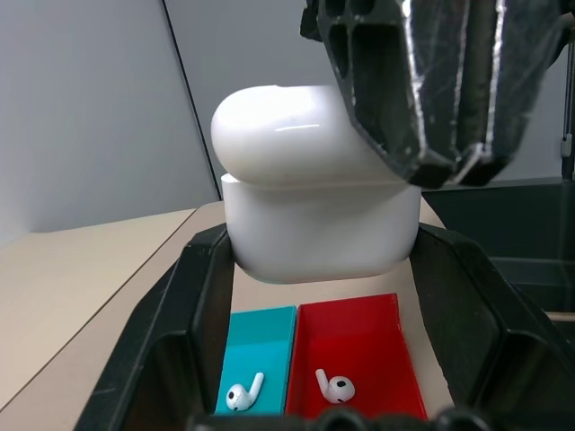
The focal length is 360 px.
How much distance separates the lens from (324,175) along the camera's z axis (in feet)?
0.23

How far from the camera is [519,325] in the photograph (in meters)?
0.06

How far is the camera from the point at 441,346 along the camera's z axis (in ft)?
0.25

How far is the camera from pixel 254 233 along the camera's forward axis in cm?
8.3

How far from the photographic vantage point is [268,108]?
0.215 feet

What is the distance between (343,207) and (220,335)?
39 millimetres

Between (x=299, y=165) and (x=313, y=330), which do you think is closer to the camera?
(x=299, y=165)

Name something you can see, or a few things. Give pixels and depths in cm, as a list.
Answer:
- small glossy white rounded case [314,208]: 8.0 cm

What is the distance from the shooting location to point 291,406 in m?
0.20

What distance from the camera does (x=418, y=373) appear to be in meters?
0.23

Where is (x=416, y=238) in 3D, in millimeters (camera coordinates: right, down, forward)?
(33, 5, 90)

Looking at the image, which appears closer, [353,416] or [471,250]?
[353,416]

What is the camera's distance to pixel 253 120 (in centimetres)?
6.5

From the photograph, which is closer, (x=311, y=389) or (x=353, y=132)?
(x=353, y=132)

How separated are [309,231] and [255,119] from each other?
29mm

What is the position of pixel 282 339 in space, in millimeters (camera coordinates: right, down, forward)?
(-4, 102, 291)

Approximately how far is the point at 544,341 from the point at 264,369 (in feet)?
0.78
